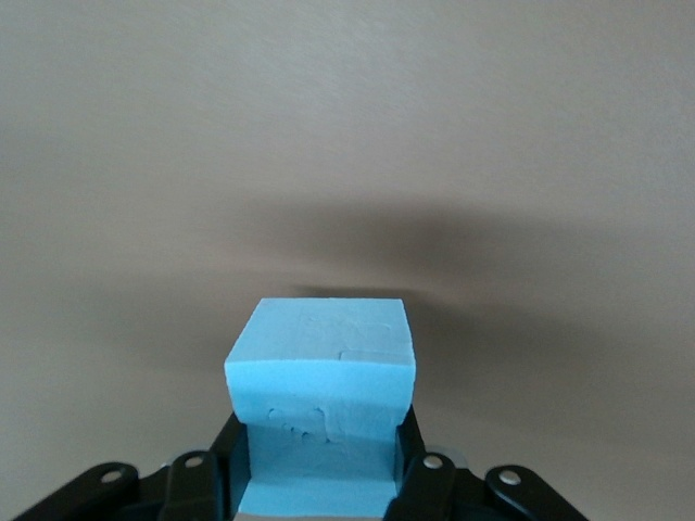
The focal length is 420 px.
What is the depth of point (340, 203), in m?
0.218
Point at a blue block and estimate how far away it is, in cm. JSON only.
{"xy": [319, 369], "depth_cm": 13.5}
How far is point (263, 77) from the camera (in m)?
0.206
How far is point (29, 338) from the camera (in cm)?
26.4
